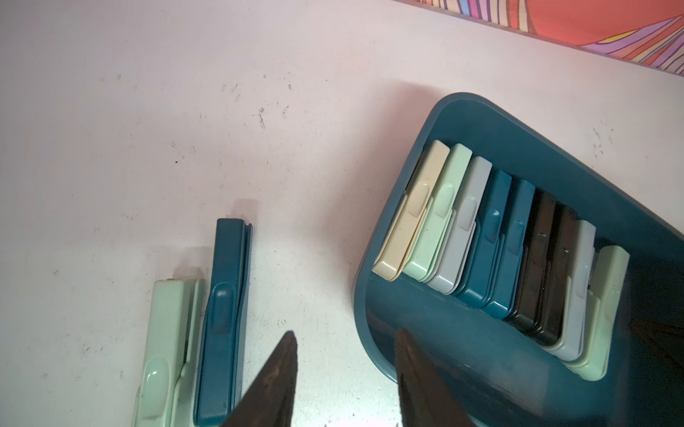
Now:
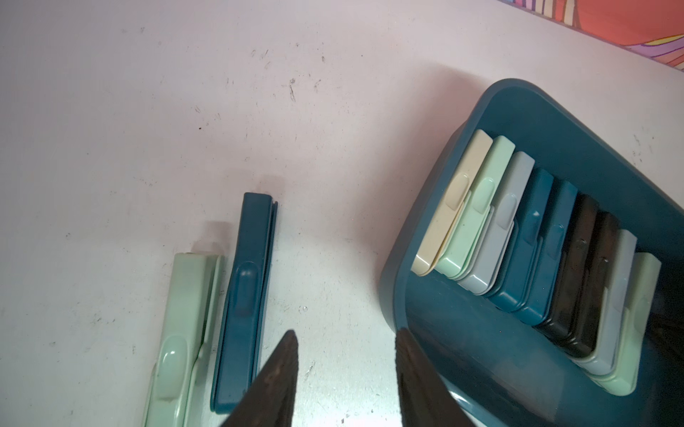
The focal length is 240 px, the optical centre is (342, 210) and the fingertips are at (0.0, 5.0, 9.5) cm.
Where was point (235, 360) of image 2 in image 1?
[215, 376]
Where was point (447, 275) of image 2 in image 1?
[416, 278]
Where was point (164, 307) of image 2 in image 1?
[146, 332]
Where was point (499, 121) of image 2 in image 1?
[453, 131]
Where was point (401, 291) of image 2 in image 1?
[361, 297]
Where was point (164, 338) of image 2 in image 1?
[146, 360]
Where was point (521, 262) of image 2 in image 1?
[484, 260]
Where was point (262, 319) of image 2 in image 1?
[239, 335]
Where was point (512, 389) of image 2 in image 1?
[491, 383]
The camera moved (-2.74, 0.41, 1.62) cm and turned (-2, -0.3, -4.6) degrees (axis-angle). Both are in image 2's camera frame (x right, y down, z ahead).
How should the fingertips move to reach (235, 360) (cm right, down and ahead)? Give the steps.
Match in image 1: (215, 376)
Lens distortion: small
Without the rotation = (215, 376) rotated by (2, 0.3, 4.6) degrees = (207, 353)
Shift in x = 207 − 235 = -28 px
Pixels from centre = 207 − 342 = -135 px
Depth = (focal length × move right − pixels from centre × move ahead) / shift = (240 × (-2.74) − (-135) × 1.62) / (-28) = (-657.6 − (-218.7)) / (-28) = -438.9 / (-28) = 15.7 cm
Right of the camera ≈ -7.0 cm
Down from the camera ≈ 9.3 cm
Offset = (right, down, depth) − fingertips = (-7.0, 9.3, 15.7) − (0.0, 5.0, 9.5) = (-7.0, 4.3, 6.2) cm
Between the fingers? no
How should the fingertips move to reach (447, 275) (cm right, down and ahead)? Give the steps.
Match in image 1: (416, 278)
Lens distortion: small
Without the rotation = (416, 278) rotated by (2, 0.3, 4.6) degrees = (411, 275)
Shift in x = 411 − 447 = -36 px
Pixels from centre = 411 − 342 = 69 px
Depth = (focal length × move right − pixels from centre × move ahead) / shift = (240 × (-2.74) − 69 × 1.62) / (-36) = (-657.6 − 111.78) / (-36) = -769.38 / (-36) = 21.4 cm
Right of the camera ≈ 9.5 cm
Down from the camera ≈ 5.5 cm
Offset = (right, down, depth) − fingertips = (9.5, 5.5, 21.4) − (0.0, 5.0, 9.5) = (9.5, 0.5, 11.9) cm
Between the fingers? no
